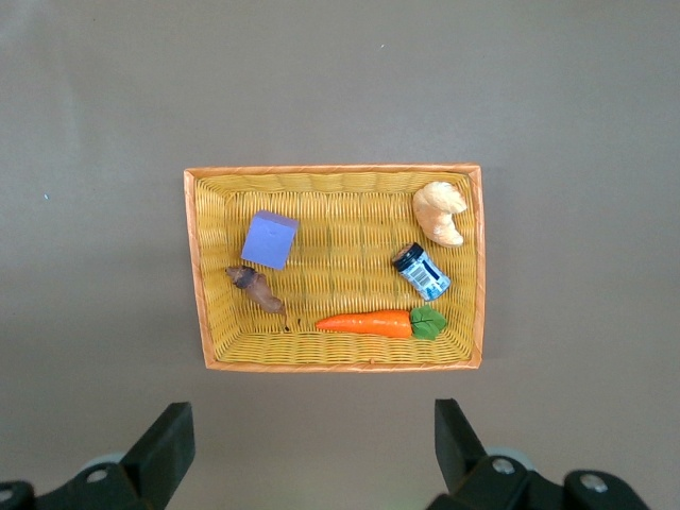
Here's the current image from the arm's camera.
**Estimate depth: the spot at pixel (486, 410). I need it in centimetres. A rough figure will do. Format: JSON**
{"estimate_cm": 65}

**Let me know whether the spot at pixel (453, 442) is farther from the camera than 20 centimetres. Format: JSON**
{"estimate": false}

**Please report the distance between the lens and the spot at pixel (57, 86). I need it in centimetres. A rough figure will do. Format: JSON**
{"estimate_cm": 59}

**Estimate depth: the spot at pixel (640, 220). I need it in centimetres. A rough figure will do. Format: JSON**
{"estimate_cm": 60}

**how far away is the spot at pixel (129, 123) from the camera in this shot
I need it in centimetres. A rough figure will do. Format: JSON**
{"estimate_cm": 59}

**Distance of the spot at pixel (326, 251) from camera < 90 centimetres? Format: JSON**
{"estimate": true}

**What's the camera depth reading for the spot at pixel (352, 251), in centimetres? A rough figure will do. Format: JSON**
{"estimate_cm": 61}

